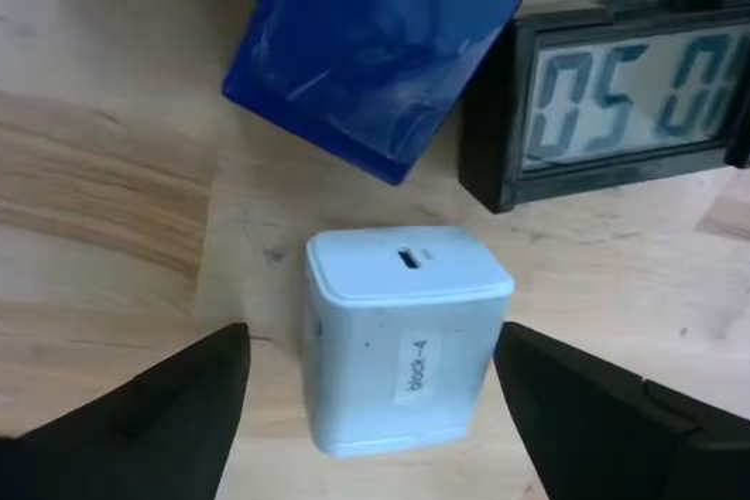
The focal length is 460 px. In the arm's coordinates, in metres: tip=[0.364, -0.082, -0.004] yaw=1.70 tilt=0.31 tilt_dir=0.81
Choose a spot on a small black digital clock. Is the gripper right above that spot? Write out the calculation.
Small black digital clock: pixel (623, 93)
Where the gripper would land: (376, 338)
Error right in the picture ~ 0.042 m
Error up in the picture ~ 0.056 m
Picture right, in the arm's axes = (cos(yaw), sin(yaw)) = (cos(1.70), sin(1.70)) = (-0.129, 0.992)
Picture up, in the arm's axes = (-sin(yaw), cos(yaw)) = (-0.992, -0.129)
Move = error right * picture right + error up * picture up = 0.042 * (-0.129, 0.992) + 0.056 * (-0.992, -0.129) = (-0.061, 0.034) m
New position = tip + move = (0.364, -0.082) + (-0.061, 0.034) = (0.303, -0.048) m
Length of the move = sqrt((-0.061)**2 + 0.034**2) = 0.070 m
Lined up (within 0.02 m)? 0.070 >= 0.02, so no
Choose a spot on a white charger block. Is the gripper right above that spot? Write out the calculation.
White charger block: pixel (410, 284)
Where the gripper would land: (376, 338)
Error right in the picture ~ 0.001 m
Error up in the picture ~ 0.027 m
Picture right, in the arm's axes = (cos(yaw), sin(yaw)) = (cos(1.70), sin(1.70)) = (-0.129, 0.992)
Picture up, in the arm's axes = (-sin(yaw), cos(yaw)) = (-0.992, -0.129)
Move = error right * picture right + error up * picture up = 0.001 * (-0.129, 0.992) + 0.027 * (-0.992, -0.129) = (-0.027, -0.002) m
New position = tip + move = (0.364, -0.082) + (-0.027, -0.002) = (0.337, -0.084) m
Length of the move = sqrt((-0.027)**2 + (-0.002)**2) = 0.027 m
Lined up (within 0.02 m)? 0.027 >= 0.02, so no
